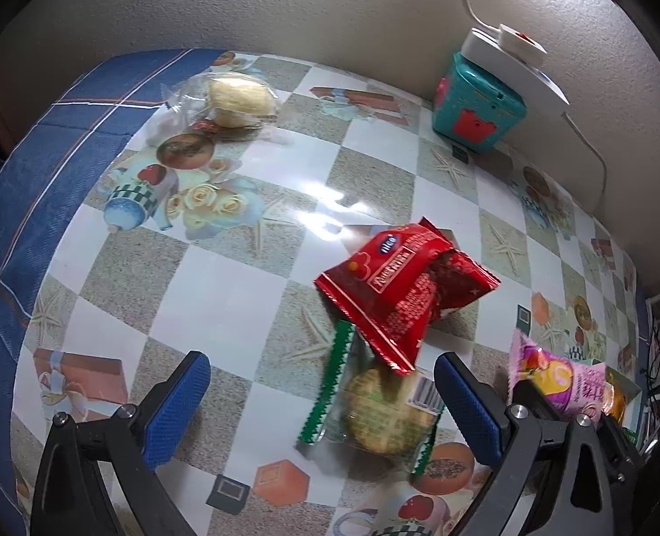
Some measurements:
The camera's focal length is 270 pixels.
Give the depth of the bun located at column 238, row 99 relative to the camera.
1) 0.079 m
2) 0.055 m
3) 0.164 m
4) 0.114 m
3)

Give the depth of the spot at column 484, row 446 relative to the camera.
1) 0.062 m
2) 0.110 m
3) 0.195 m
1)

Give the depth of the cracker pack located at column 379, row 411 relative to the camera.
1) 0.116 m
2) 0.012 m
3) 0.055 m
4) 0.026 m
1)

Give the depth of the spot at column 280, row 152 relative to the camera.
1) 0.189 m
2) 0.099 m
1)

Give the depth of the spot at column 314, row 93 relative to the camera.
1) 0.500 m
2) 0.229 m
2)

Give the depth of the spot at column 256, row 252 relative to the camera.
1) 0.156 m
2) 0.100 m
1)

